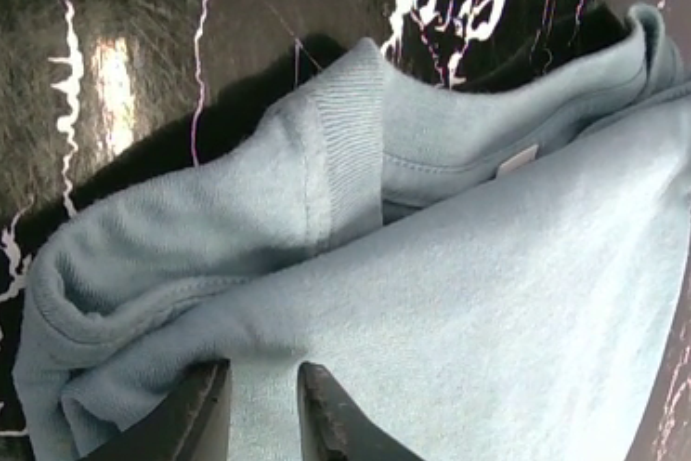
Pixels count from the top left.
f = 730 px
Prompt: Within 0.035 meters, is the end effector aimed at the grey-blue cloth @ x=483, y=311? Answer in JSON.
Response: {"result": false}

